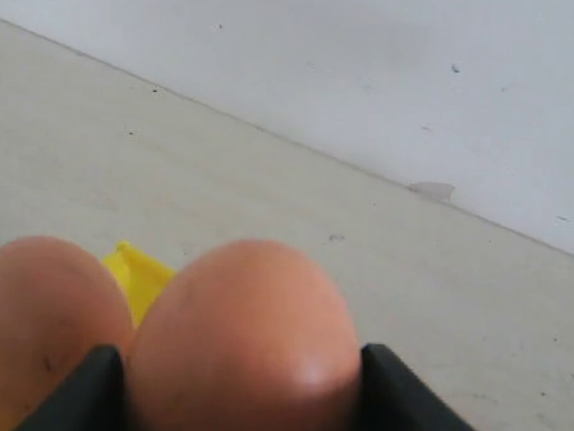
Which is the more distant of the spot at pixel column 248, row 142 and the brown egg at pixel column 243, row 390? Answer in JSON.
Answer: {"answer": "spot at pixel column 248, row 142"}
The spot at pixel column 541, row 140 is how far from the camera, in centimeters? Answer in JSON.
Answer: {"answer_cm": 29.3}
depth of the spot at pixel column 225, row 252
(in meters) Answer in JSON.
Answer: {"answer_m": 0.108}
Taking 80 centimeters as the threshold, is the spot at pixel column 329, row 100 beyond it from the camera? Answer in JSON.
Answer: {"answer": false}
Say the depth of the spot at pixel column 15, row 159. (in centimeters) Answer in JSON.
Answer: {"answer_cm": 28.2}
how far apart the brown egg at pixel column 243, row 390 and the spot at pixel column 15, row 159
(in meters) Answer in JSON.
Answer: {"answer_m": 0.230}
